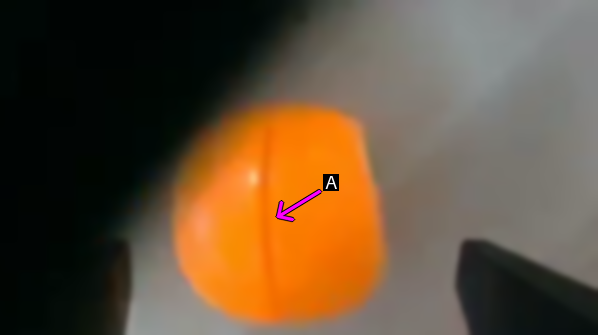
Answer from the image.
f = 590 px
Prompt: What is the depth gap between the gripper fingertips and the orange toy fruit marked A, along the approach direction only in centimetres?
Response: 1.5 cm.

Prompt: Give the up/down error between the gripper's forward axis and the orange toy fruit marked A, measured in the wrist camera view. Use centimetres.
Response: Up by 0.5 cm.

